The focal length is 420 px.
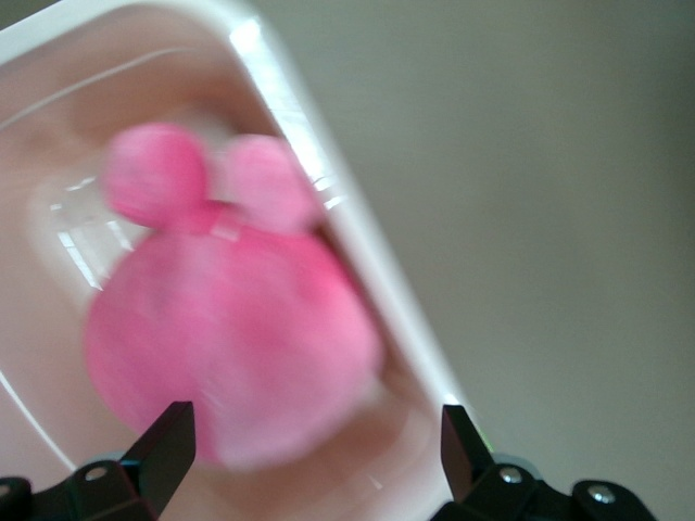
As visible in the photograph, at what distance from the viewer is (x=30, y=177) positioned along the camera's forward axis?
0.322 meters

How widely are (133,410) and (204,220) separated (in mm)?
103

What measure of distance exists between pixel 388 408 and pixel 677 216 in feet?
1.106

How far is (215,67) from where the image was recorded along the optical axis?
11.85 inches

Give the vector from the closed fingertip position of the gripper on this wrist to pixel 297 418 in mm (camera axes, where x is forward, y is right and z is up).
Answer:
(58, -17, -23)

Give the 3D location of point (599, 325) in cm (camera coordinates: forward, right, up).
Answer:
(40.9, 24.5, -6.2)

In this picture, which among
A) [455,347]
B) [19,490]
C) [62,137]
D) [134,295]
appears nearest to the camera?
[19,490]

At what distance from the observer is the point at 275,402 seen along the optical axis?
0.713ft

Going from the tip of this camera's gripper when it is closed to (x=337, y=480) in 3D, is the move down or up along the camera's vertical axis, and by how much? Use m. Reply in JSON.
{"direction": "down", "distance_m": 0.095}

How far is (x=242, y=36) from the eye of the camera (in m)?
0.219

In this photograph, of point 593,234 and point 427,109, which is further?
point 593,234

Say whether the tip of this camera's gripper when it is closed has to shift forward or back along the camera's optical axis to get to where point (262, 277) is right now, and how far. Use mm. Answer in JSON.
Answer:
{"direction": "forward", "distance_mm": 49}

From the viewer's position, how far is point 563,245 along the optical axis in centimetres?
39.1

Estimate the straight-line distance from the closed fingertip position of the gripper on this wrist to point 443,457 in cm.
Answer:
4.8

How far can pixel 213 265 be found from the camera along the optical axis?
8.23 inches

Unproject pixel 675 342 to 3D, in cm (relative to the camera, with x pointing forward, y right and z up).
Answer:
(42.4, 33.2, -8.2)

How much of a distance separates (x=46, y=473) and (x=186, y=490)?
0.382 ft

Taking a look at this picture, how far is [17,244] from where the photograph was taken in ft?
1.068

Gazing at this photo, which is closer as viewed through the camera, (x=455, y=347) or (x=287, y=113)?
(x=287, y=113)

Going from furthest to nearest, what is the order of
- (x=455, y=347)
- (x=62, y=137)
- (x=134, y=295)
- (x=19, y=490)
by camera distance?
1. (x=455, y=347)
2. (x=62, y=137)
3. (x=134, y=295)
4. (x=19, y=490)

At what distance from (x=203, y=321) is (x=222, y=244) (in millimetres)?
39

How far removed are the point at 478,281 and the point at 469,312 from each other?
0.029m

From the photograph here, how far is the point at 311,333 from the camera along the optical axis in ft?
0.716

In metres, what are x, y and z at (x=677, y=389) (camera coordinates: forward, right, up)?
(0.432, 0.339, -0.132)

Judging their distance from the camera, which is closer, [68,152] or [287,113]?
[287,113]

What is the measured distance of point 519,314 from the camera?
395 mm

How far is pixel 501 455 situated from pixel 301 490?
8.36 inches
